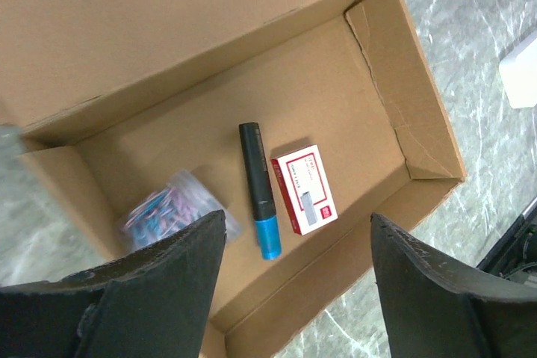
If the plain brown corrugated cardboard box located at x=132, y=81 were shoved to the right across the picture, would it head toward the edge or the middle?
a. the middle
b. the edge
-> a. the middle
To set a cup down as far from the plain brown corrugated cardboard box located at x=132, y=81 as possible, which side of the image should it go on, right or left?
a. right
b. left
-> a. right
